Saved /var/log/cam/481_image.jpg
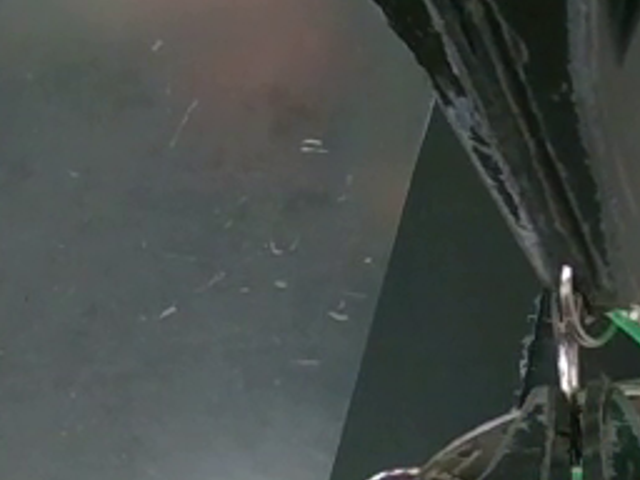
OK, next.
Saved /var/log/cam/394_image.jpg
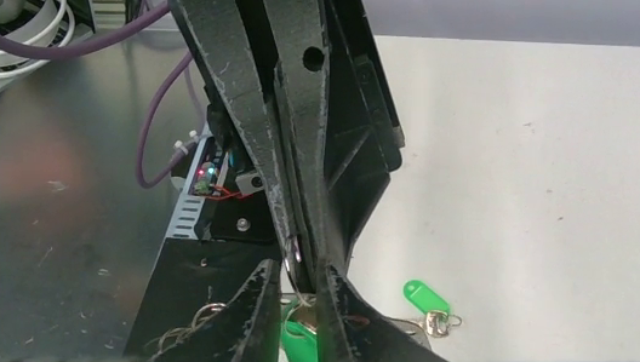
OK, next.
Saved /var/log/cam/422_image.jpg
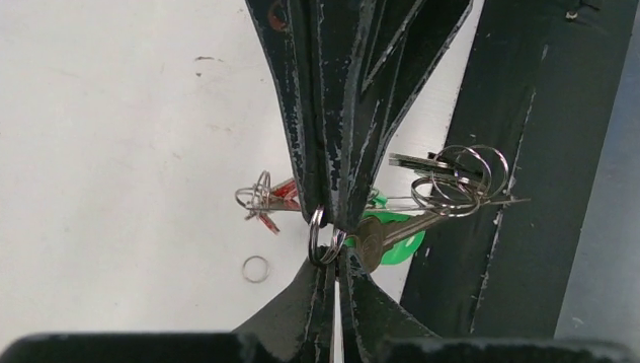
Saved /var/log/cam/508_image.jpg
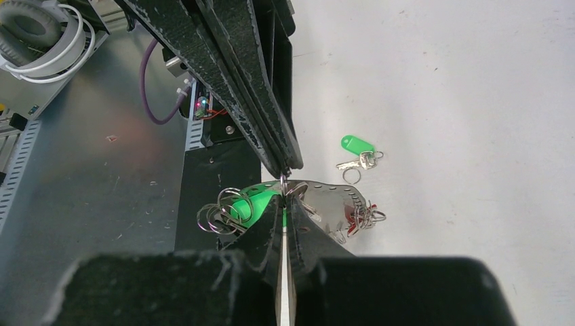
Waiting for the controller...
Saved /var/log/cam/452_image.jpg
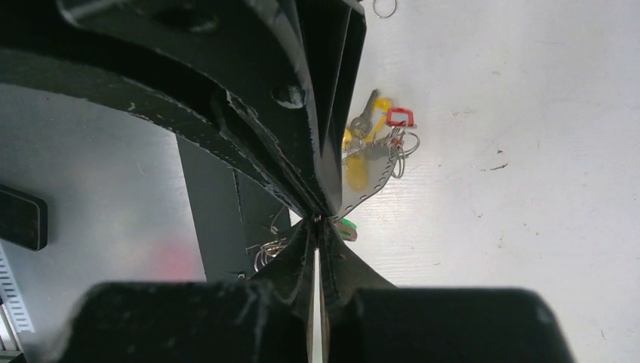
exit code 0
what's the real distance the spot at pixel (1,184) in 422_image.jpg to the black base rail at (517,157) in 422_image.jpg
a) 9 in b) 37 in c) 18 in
c) 18 in
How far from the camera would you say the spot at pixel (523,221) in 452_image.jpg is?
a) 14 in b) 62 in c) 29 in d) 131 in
a) 14 in
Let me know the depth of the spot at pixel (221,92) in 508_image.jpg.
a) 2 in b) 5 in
b) 5 in
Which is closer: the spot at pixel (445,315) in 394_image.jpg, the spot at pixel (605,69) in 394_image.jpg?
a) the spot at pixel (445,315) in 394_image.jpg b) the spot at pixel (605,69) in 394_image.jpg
a) the spot at pixel (445,315) in 394_image.jpg
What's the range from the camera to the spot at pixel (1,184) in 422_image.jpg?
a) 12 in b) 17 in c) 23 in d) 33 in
b) 17 in
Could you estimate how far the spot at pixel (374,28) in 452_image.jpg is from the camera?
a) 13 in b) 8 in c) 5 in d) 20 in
a) 13 in
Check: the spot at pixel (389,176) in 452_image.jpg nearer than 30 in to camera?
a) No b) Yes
b) Yes
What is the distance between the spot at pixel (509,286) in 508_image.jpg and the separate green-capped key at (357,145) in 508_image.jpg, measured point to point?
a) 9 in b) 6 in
a) 9 in
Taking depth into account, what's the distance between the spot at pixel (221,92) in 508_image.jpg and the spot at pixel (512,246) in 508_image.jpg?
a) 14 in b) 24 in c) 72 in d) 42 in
a) 14 in
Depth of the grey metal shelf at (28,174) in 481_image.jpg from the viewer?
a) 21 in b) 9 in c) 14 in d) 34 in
a) 21 in
